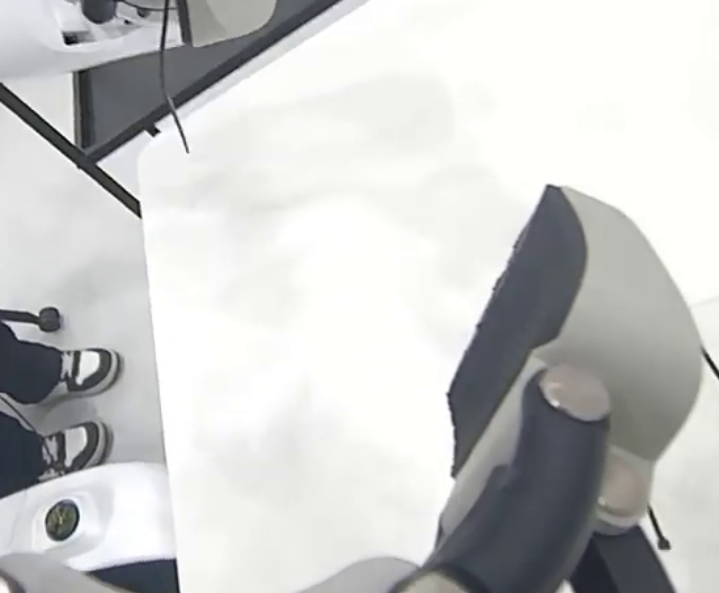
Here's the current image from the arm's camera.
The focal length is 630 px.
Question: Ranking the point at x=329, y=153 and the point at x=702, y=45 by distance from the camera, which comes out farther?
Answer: The point at x=329, y=153

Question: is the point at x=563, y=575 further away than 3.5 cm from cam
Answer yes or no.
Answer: Yes

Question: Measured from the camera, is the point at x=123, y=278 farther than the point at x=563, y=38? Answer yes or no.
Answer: Yes

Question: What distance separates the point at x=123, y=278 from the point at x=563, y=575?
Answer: About 134.7 cm

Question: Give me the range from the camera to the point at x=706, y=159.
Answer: About 38.6 cm

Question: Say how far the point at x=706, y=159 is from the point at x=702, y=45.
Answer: About 8.4 cm

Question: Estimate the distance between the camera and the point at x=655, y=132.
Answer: About 40.3 cm

